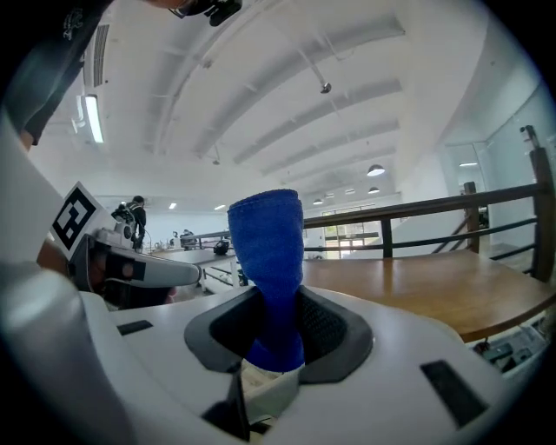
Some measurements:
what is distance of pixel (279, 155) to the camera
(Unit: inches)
181
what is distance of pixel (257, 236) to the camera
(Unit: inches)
4
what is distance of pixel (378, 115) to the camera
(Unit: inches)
98
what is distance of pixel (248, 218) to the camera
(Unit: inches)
4
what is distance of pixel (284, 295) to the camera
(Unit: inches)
4
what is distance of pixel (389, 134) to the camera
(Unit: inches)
119
